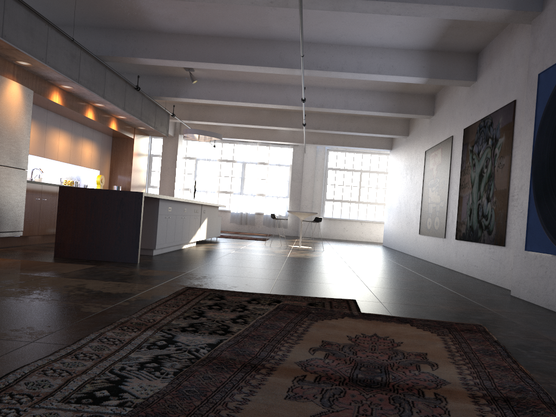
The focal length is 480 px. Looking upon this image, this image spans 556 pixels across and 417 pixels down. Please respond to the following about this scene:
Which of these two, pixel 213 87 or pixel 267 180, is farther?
pixel 267 180

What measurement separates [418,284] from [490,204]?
2.13 meters

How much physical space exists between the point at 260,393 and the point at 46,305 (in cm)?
225

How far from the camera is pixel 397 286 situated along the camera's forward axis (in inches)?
237

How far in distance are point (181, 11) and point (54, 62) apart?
2114 millimetres

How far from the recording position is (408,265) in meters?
9.40

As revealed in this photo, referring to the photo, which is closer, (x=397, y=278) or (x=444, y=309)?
(x=444, y=309)

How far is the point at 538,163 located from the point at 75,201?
231 inches

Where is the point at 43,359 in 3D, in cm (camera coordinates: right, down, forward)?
(-118, 65, 222)

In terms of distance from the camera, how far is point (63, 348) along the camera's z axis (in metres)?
2.42

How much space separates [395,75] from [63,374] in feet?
25.9

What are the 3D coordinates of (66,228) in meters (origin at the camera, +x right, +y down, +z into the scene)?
(-3.12, 0.13, 6.47)

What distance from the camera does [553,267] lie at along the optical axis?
5.09 meters

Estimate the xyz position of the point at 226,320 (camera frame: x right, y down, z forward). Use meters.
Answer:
(-0.50, 0.71, 3.36)

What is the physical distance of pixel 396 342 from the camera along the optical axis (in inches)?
120

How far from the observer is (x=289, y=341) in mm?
2883

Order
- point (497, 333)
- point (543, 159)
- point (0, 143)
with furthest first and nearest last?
point (0, 143)
point (543, 159)
point (497, 333)

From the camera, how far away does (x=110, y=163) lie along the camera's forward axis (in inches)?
473

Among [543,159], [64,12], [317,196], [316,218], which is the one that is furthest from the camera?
[317,196]

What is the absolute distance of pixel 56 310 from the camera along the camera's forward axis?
336cm

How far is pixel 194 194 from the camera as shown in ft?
58.4

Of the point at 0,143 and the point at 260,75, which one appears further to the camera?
the point at 260,75

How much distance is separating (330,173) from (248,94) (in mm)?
9171
